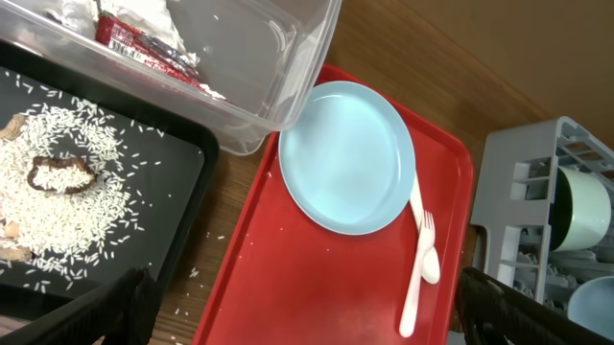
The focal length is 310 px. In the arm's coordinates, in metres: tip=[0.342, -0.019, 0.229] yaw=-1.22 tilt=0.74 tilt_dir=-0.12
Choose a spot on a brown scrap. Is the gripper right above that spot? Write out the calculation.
Brown scrap: pixel (56, 163)
Going straight down, the gripper lands at: (213, 247)
Error right in the picture ≈ -0.132 m
Error up in the picture ≈ 0.067 m
Picture right, in the arm's axes = (cos(yaw), sin(yaw)) = (cos(-1.22), sin(-1.22)) = (0.344, -0.939)
Picture up, in the arm's axes = (-sin(yaw), cos(yaw)) = (0.939, 0.344)
Move = error right · picture right + error up · picture up = -0.132 · (0.344, -0.939) + 0.067 · (0.939, 0.344) = (0.018, 0.147) m
Goal = tip + move = (0.342, -0.019) + (0.018, 0.147) = (0.360, 0.128) m
Distance to move = √(0.018² + 0.147²) = 0.148 m
Lined up (within 0.02 m)? 0.148 ≥ 0.02, so no
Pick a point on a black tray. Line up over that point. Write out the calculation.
Black tray: pixel (186, 149)
Going straight down, the gripper lands at: (213, 247)
Error right in the picture ≈ -0.034 m
Error up in the picture ≈ 0.097 m
Picture right, in the arm's axes = (cos(yaw), sin(yaw)) = (cos(-1.22), sin(-1.22)) = (0.344, -0.939)
Picture up, in the arm's axes = (-sin(yaw), cos(yaw)) = (0.939, 0.344)
Move = error right · picture right + error up · picture up = -0.034 · (0.344, -0.939) + 0.097 · (0.939, 0.344) = (0.079, 0.065) m
Goal = tip + move = (0.342, -0.019) + (0.079, 0.065) = (0.421, 0.046) m
Distance to move = √(0.079² + 0.065²) = 0.102 m
Lined up before moving (within 0.02 m)? 0.102 ≥ 0.02, so no
